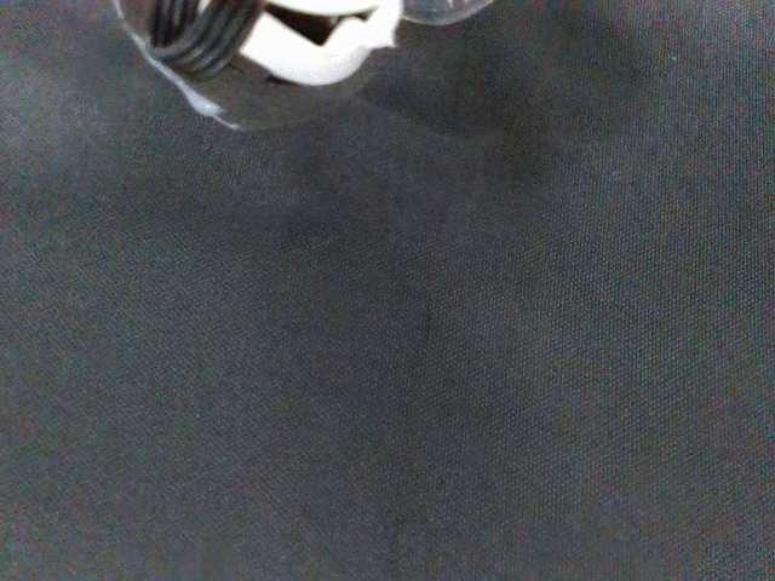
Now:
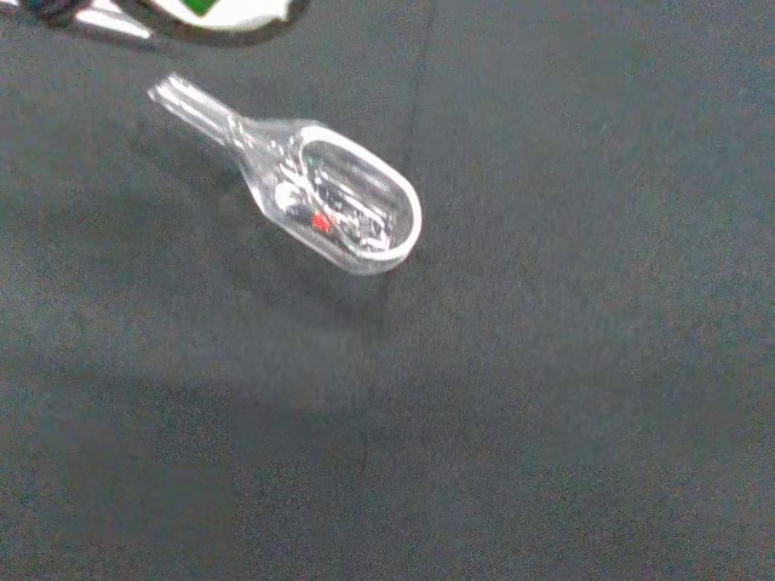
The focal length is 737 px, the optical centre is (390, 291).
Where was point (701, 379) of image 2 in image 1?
out of view
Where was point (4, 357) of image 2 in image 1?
out of view
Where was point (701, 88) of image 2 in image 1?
out of view
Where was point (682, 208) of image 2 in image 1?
out of view
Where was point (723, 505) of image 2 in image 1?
out of view
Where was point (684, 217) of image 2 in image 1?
out of view
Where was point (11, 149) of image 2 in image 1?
out of view
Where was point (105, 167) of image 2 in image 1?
out of view
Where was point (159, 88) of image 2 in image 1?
out of view
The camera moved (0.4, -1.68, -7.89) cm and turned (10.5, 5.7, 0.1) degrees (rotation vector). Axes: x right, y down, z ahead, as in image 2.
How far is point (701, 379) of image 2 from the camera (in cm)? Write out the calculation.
Same point in image 1: out of view, so can't triangulate
Depth ≈ 25.1 cm
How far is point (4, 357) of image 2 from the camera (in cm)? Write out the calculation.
Same point in image 1: out of view, so can't triangulate
Depth ≈ 21.7 cm
